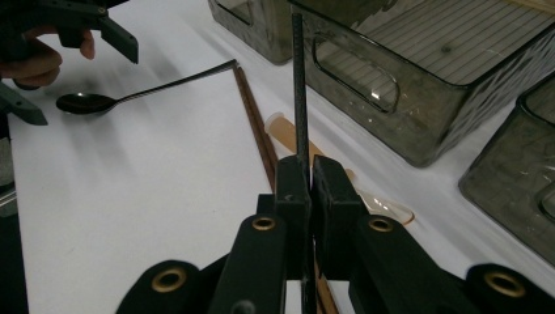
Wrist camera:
By my estimate, the spot at (160, 258) is 8in from the camera.
The distance of the spot at (181, 179) from the spot at (53, 271) is about 4in.
In camera coordinates, the spot at (181, 179) has a depth of 9in.
Between the spot at (342, 13) and the spot at (522, 147), the distance is 8in.
Measured from the camera, the spot at (117, 195) is 9in away.
The actual distance between the spot at (117, 195) and the spot at (160, 258) is close to 3in.
The spot at (355, 58) sits 8in from the camera.
